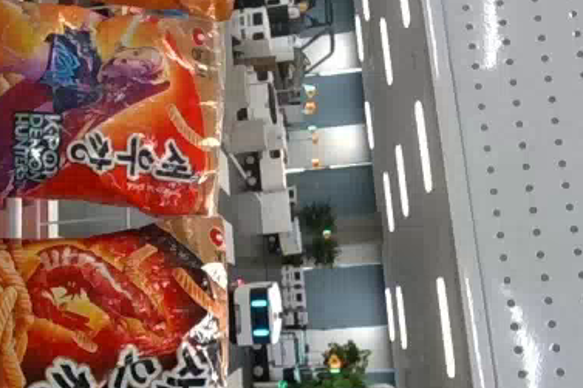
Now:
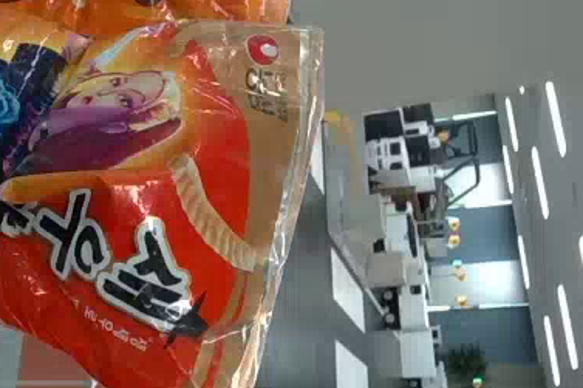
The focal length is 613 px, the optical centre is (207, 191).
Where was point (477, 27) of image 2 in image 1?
out of view
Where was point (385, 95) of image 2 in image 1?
out of view
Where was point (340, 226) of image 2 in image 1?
hidden
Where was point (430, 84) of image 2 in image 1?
out of view
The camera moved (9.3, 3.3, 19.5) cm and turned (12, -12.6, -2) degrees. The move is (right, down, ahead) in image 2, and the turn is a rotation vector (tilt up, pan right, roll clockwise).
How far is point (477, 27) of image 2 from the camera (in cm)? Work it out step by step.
Same point in image 1: out of view, so can't triangulate
Depth by eye ~ 183.5 cm
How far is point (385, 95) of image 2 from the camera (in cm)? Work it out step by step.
Same point in image 1: out of view, so can't triangulate
Depth by eye ~ 214.6 cm
